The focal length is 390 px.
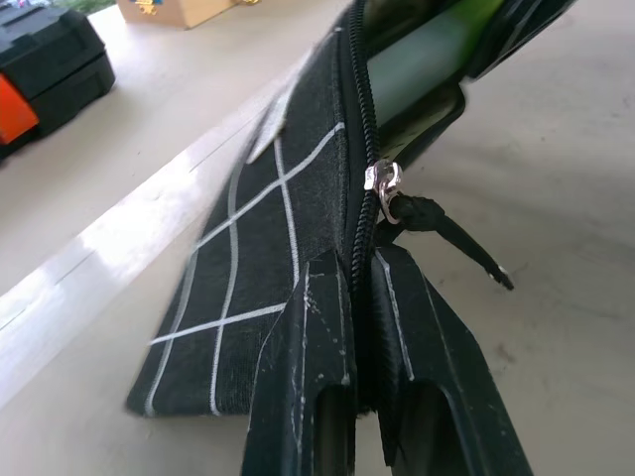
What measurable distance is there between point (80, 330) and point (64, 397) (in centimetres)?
3.0

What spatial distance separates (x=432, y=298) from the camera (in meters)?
0.07

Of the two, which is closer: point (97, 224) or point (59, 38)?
point (97, 224)

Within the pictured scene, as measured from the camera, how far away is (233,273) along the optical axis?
0.499 ft

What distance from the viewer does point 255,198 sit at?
6.18 inches

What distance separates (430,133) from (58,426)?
180 mm

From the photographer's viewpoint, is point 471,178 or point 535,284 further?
point 471,178

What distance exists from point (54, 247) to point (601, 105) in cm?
33.2

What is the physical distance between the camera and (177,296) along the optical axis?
7.02 inches

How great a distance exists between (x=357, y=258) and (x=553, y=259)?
12.8cm

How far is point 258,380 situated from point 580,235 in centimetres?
17.3

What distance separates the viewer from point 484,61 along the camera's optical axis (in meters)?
0.15

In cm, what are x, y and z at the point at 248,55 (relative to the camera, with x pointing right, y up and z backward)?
(-6.4, 17.0, -35.8)

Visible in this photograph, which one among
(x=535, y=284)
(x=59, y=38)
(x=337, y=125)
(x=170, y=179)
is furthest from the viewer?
(x=59, y=38)

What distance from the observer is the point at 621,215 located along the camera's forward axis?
181 mm

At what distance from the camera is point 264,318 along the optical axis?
0.393 ft

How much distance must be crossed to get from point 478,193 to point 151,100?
266mm

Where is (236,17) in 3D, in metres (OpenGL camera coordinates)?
(-0.090, 0.246, -0.428)

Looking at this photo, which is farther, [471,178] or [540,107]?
[540,107]

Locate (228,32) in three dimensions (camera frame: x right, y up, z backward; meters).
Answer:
(-0.092, 0.215, -0.402)

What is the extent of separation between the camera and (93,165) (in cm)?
26.5

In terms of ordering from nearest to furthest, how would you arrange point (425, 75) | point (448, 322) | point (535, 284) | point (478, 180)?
1. point (448, 322)
2. point (425, 75)
3. point (535, 284)
4. point (478, 180)

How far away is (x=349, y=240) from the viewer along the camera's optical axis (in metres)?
0.08
